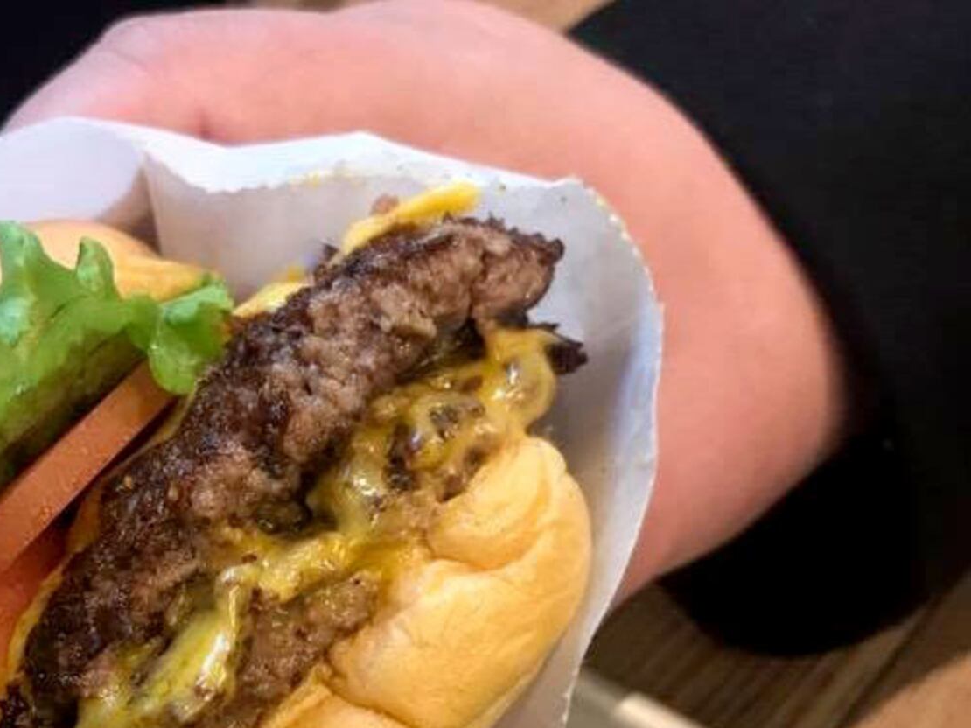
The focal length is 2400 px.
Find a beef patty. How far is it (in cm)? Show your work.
Position in the image: (273, 424)
Opposite edges: (25, 660), (499, 223)
Apparent size = sqrt((499 - 25)^2 + (660 - 223)^2) = 645 px
Real size: about 8.0 cm
Distance = focal length * real size / apparent size = 2400 * 8.0 / 645 = 29.8 cm
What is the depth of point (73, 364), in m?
0.302
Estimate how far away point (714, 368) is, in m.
0.379
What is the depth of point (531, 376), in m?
0.316
